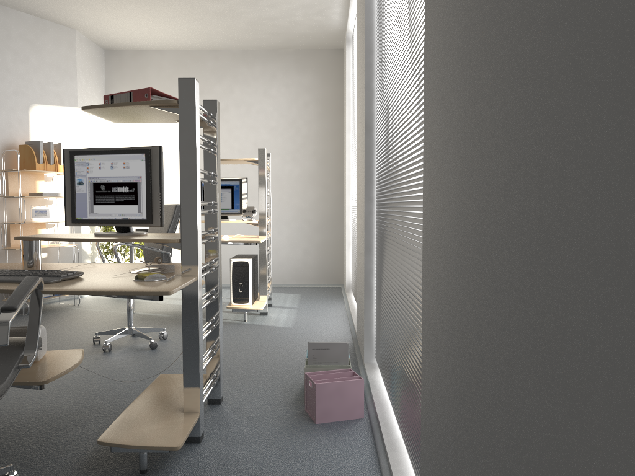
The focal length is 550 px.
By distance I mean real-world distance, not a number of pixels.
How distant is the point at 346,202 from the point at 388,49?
11.6 feet

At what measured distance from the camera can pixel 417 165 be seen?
6.24ft

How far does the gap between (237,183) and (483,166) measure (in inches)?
182

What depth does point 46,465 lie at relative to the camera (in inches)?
86.2

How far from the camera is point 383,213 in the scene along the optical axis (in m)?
2.98

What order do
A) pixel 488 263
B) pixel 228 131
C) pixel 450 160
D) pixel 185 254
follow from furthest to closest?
1. pixel 228 131
2. pixel 185 254
3. pixel 450 160
4. pixel 488 263

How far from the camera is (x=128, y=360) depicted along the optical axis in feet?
12.1

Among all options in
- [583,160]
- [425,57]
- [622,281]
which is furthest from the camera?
[425,57]

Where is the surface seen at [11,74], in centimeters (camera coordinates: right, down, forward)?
(-304, -163, 546)

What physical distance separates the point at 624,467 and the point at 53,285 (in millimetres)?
2043

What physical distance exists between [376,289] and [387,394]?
0.69 metres

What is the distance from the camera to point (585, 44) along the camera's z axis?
52 cm

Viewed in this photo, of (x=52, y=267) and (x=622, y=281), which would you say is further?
(x=52, y=267)

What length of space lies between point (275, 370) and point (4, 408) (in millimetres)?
1479

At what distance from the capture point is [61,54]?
19.5 ft

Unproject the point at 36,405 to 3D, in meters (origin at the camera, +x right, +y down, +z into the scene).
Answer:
(-1.46, 0.87, 2.86)

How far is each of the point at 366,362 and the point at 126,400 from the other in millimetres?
1415

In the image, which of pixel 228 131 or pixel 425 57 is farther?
pixel 228 131

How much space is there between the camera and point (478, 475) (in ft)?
2.92

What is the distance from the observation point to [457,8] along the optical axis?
40.2 inches

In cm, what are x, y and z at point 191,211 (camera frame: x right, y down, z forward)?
(-53, -11, 233)

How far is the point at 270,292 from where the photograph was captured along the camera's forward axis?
564 centimetres
